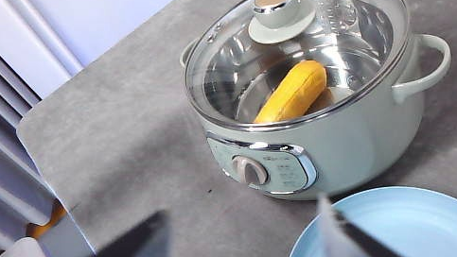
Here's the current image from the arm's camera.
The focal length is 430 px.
the steamer, width
[centimeters] 24.5cm
From where the camera stands, is the empty light-blue plate or the yellow corn closer? The empty light-blue plate
